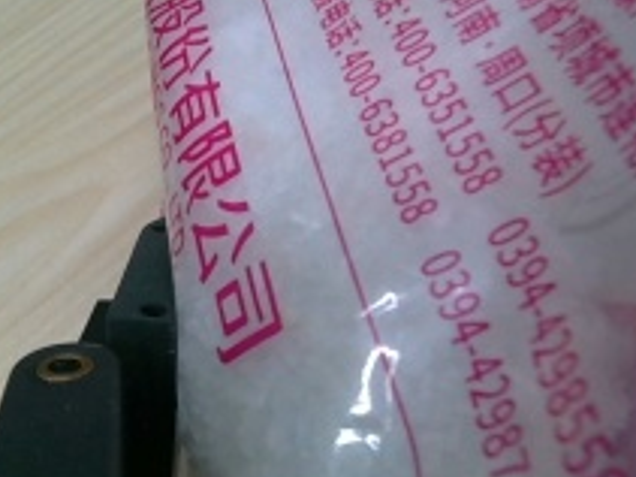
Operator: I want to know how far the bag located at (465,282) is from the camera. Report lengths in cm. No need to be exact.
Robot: Roughly 7 cm from the viewpoint.
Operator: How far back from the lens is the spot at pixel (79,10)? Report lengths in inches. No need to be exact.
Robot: It's 9 in away.
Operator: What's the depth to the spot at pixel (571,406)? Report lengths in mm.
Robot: Roughly 64 mm from the viewpoint.
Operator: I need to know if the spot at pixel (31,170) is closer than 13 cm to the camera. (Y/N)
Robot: N
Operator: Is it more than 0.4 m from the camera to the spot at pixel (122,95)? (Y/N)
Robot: N
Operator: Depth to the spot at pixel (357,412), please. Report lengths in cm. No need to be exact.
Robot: About 7 cm.
